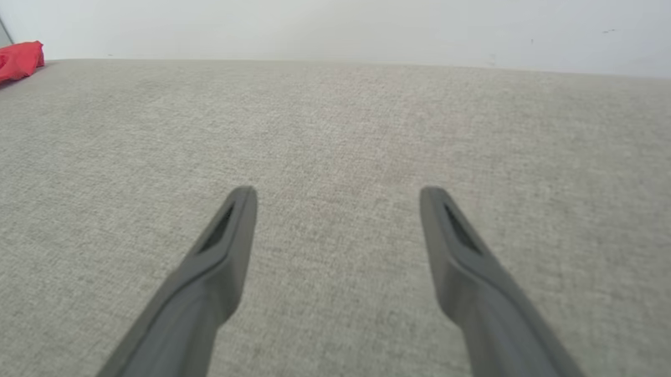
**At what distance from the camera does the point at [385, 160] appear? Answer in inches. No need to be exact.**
~8 in.

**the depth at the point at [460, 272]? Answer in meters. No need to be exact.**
~0.08 m.

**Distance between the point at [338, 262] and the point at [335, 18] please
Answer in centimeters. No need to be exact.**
~44 cm.

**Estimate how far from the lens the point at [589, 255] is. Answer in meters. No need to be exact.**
~0.13 m.

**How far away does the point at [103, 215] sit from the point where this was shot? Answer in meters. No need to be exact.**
~0.18 m.

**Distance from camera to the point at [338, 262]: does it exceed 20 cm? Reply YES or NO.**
NO.

